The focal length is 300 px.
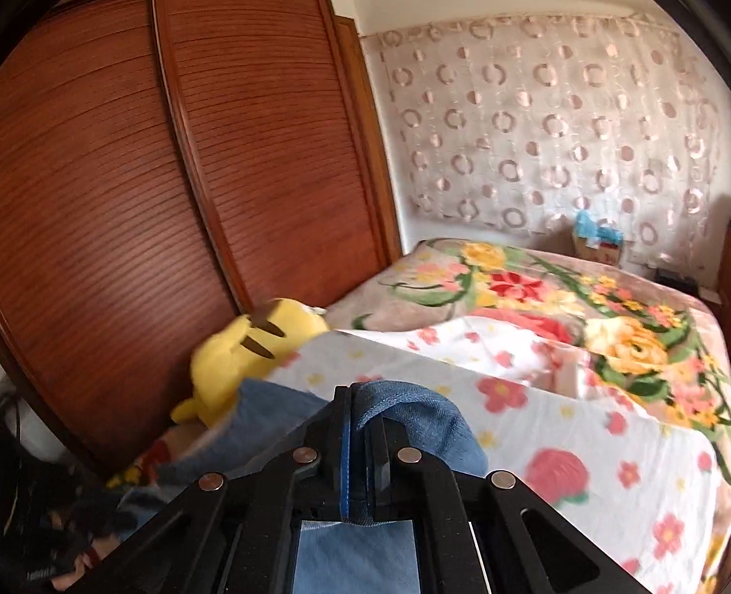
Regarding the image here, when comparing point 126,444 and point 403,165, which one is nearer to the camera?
point 126,444

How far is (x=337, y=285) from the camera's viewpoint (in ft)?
3.606

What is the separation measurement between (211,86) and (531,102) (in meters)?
1.662

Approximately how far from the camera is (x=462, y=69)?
1429mm

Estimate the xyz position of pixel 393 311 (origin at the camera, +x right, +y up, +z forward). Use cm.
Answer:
(9.9, -5.2, 108.5)

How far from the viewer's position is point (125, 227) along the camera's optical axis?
51.2 cm

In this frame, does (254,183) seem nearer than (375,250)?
Yes

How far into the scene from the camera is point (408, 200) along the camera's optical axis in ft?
7.312

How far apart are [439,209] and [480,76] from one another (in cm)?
102.1

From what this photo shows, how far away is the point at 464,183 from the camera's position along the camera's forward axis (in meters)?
1.891

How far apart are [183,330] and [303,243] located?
1.488 feet

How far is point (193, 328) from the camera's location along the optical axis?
0.697m

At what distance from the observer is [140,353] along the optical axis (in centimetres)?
57.9

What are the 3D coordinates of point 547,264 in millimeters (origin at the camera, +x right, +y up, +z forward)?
(834, 163, 1216)

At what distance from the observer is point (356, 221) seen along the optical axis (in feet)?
3.686

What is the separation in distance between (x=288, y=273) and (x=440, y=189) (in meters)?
1.518

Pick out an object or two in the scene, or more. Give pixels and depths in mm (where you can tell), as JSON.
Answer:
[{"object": "pants", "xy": [407, 416]}, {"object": "slatted wooden wardrobe", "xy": [112, 205], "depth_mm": 473}, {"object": "sheet", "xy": [603, 451]}]

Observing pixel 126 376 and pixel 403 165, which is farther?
pixel 403 165
